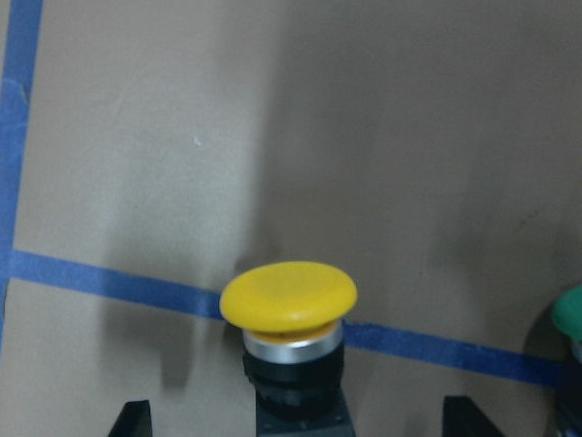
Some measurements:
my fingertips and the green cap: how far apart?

around 3.6 inches

